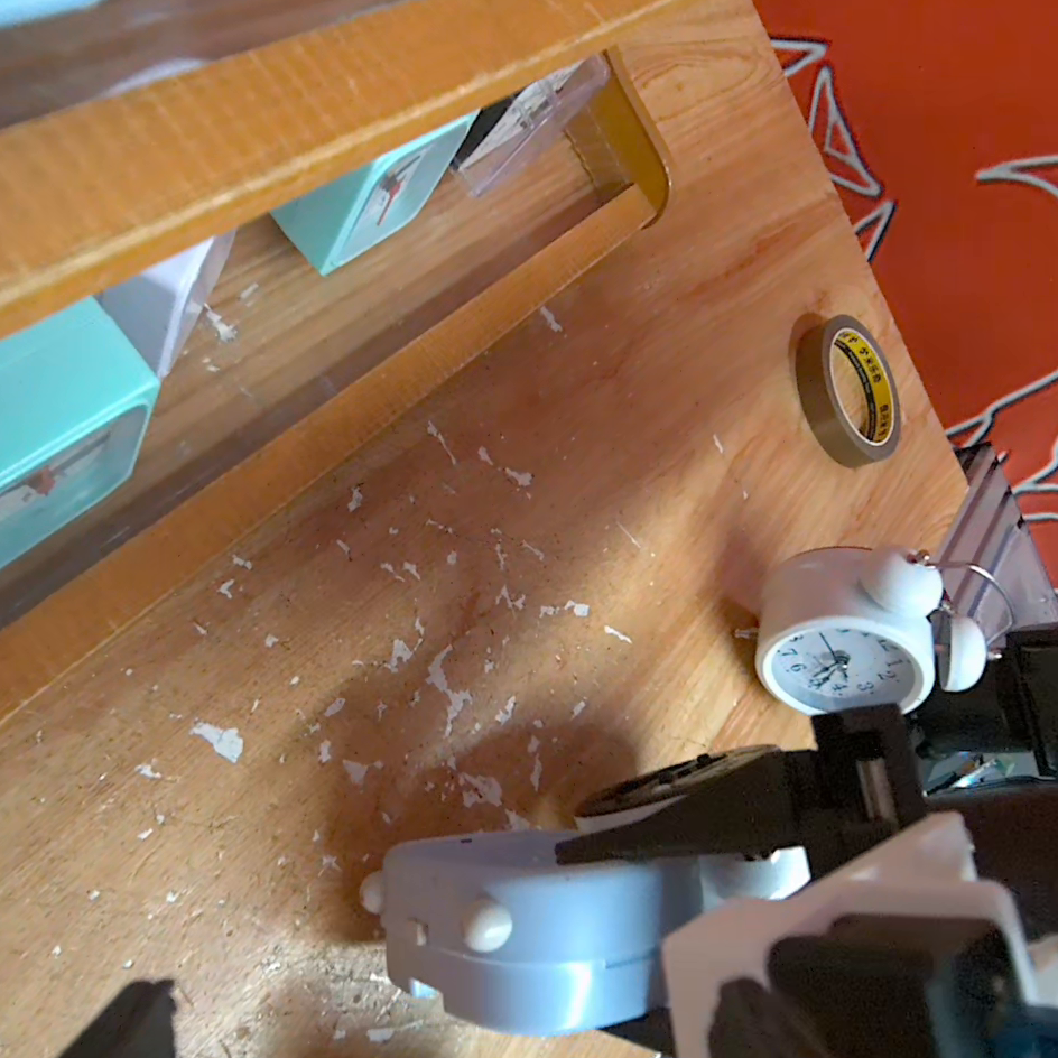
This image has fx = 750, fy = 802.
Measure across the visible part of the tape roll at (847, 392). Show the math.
Real size ≈ 9.5 cm
Edges: (827, 320), (868, 464)
Size in pixels = √((868 − 827)² + (464 − 320)²) = 150 px
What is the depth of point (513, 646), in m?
0.333
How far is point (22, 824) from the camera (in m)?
0.219
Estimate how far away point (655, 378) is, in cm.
42.5
